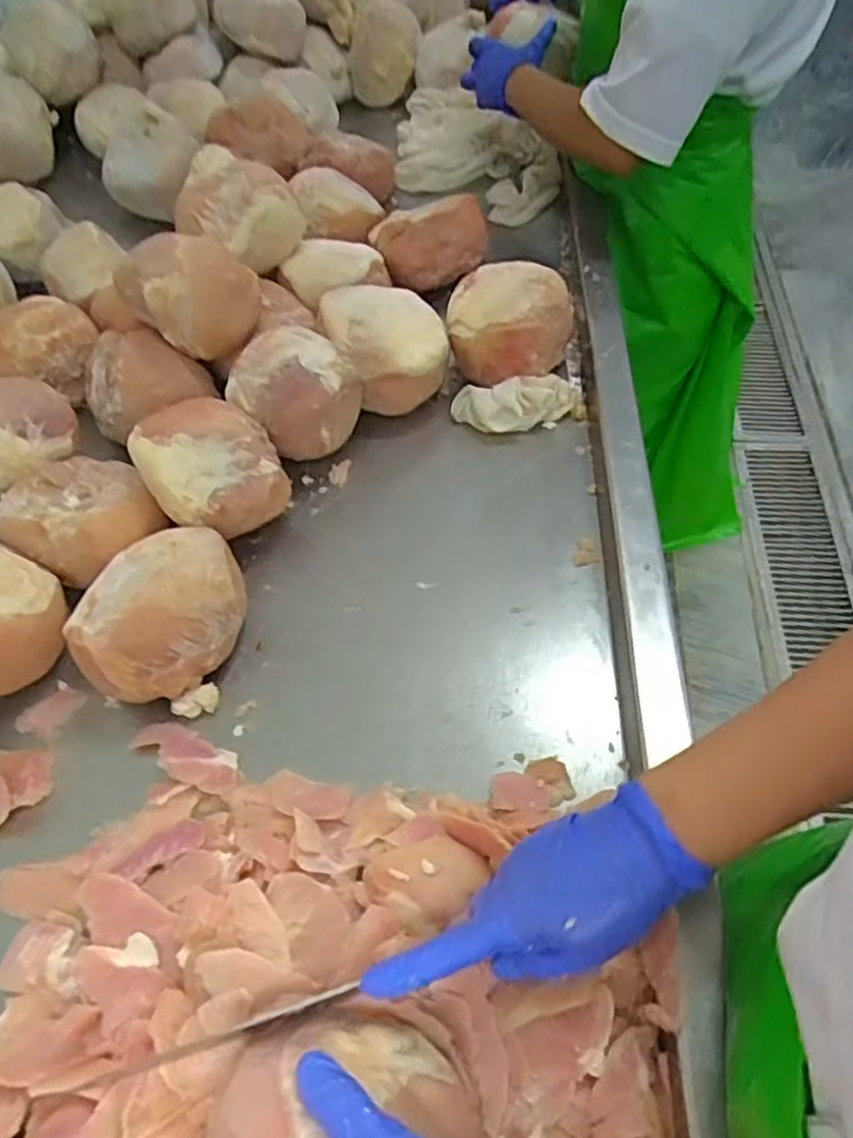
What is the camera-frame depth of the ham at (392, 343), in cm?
80.1
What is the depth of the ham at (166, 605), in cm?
61.9
